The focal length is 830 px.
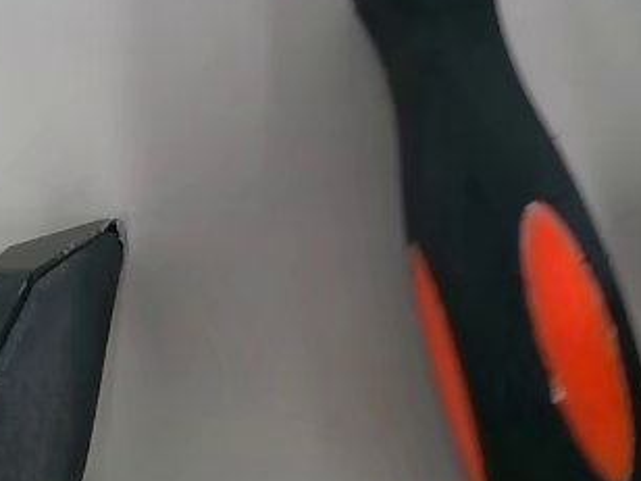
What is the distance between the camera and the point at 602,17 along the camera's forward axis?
0.378 feet

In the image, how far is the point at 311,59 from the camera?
0.11 meters

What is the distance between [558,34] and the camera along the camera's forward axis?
11.4 centimetres

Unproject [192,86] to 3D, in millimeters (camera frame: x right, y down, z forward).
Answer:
(-17, -20, 109)

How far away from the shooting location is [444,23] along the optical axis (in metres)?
0.10

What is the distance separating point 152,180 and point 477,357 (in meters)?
0.05

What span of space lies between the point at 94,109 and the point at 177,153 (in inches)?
0.48

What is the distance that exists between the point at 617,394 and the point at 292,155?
0.163ft

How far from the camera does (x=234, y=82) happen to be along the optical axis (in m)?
0.11

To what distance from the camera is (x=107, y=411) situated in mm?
102

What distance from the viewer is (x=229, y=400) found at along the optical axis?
0.10 metres

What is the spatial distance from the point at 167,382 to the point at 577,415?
4.9 centimetres

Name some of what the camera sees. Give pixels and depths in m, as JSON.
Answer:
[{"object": "black-and-orange screwdriver", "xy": [513, 309], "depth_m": 0.093}]

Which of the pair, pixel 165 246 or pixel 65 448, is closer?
pixel 65 448

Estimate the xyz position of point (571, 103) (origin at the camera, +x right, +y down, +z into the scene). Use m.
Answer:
(0.035, -0.019, 0.113)

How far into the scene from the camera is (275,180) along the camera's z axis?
108 millimetres
